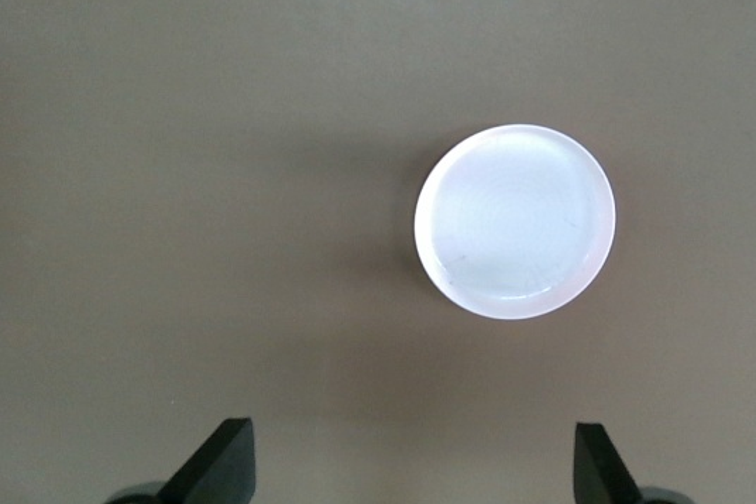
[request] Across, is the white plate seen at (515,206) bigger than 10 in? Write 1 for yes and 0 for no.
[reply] 0
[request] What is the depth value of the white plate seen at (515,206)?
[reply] 51.1 cm
